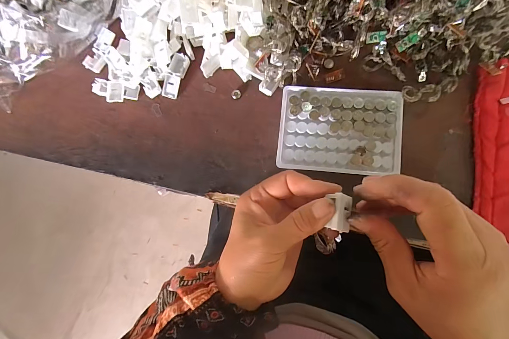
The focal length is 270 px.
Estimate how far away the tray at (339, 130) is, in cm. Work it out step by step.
Endpoints: (278, 130), (402, 130)
Physical size: about 13.8 cm
Apparent size = 402 - 278 = 124 px
Depth = focal length * physical size / apparent size = 270 * 13.8 / 124 = 30.0 cm
